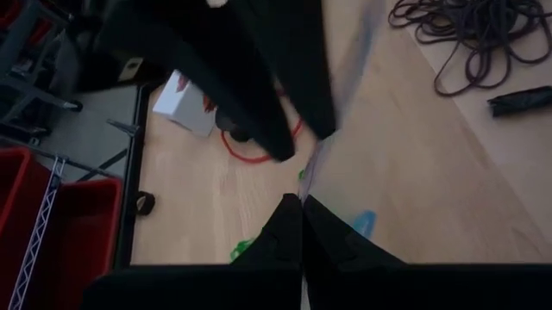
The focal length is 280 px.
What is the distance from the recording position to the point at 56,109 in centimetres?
323.6

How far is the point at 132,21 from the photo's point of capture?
92mm

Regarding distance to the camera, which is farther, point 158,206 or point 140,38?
point 158,206

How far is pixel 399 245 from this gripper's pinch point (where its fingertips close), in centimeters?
17.0

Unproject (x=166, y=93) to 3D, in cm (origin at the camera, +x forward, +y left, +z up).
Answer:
(41.0, 16.3, 9.4)

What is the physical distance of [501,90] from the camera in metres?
0.244

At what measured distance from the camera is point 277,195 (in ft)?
1.068

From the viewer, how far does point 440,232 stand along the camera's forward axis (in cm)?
22.7

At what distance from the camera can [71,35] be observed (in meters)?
0.110

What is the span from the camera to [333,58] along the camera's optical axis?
0.363 m

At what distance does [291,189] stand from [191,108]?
0.193 meters

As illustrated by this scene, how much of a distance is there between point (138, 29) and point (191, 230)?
0.325m

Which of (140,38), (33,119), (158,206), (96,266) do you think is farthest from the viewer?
(33,119)

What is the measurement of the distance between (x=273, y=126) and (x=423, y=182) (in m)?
0.201

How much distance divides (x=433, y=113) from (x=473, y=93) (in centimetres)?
3.7

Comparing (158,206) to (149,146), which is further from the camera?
(149,146)

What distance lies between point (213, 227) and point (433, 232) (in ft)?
0.818

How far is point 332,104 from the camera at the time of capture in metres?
0.089

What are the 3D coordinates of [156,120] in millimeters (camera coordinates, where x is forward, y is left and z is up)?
(541, 236, 71)

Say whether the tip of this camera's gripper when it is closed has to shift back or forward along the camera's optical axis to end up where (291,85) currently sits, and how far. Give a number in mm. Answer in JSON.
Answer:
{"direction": "back", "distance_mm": 26}

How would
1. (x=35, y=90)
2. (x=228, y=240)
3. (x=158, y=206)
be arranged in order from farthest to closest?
1. (x=35, y=90)
2. (x=158, y=206)
3. (x=228, y=240)

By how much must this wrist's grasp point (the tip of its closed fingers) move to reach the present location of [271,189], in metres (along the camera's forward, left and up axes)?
(0.224, 0.018, -0.019)

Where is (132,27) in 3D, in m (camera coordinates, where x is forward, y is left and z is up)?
(0.094, 0.049, 0.044)

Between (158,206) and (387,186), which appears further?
(158,206)

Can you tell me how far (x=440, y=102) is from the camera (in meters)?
0.268

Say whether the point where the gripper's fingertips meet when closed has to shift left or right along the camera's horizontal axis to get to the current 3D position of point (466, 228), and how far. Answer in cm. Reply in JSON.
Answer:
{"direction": "right", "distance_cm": 13.9}

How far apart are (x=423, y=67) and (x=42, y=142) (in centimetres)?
392.1
